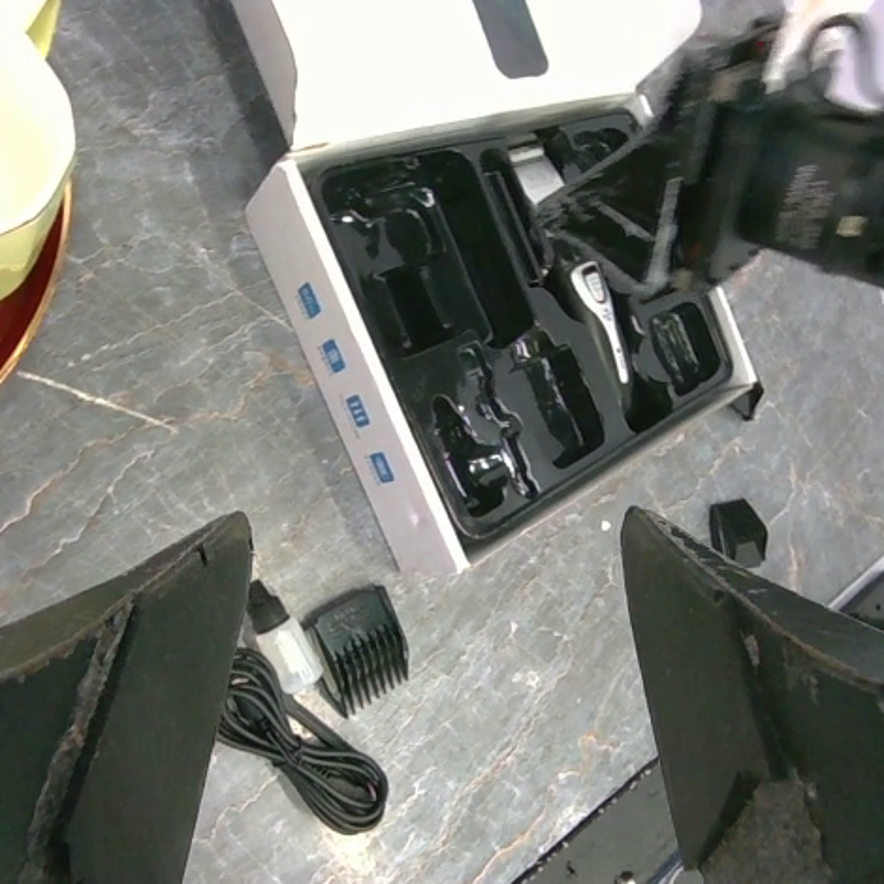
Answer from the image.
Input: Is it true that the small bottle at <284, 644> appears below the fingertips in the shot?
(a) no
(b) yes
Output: b
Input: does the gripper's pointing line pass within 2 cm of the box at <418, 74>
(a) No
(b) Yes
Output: a
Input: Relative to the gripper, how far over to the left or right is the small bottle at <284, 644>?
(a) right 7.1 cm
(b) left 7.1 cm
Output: b
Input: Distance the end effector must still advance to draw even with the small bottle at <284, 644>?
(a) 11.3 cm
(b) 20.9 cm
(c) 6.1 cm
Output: c
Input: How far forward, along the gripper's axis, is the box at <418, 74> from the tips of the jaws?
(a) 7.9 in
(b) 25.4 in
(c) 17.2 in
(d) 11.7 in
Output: d
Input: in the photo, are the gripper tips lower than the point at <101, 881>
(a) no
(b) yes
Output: a
